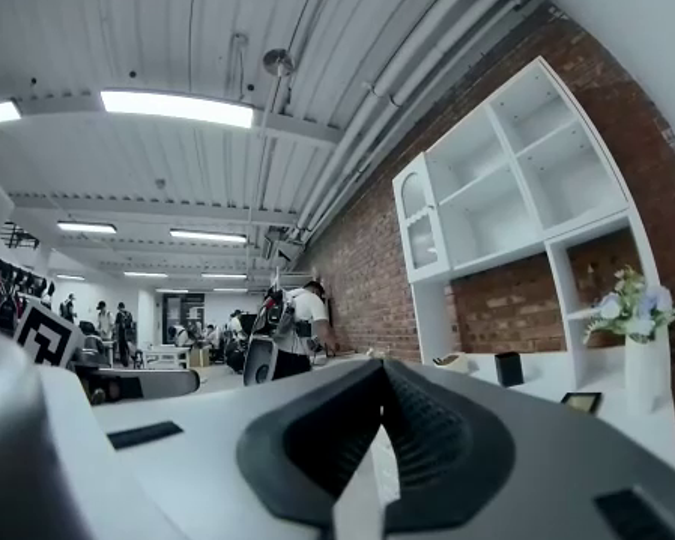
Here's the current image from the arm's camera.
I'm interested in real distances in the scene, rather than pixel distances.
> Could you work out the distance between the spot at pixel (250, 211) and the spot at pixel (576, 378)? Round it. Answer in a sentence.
Taking depth into account, the spot at pixel (250, 211) and the spot at pixel (576, 378) are 3.5 metres apart.
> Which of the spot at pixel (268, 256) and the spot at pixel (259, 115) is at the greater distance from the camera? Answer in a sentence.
Comparing the spot at pixel (268, 256) with the spot at pixel (259, 115), the object at greater depth is the spot at pixel (268, 256).
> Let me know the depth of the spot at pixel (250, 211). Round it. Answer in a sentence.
From where the picture was taken, the spot at pixel (250, 211) is about 3.1 metres away.
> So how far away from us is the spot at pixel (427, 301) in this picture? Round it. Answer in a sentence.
The range from the camera to the spot at pixel (427, 301) is 1.1 metres.
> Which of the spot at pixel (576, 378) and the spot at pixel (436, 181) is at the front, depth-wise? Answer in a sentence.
Of the spot at pixel (436, 181) and the spot at pixel (576, 378), the one nearer the lens is the spot at pixel (576, 378).
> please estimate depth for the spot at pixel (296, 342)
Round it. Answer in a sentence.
Relative to the camera, the spot at pixel (296, 342) sits at a depth of 1.7 metres.
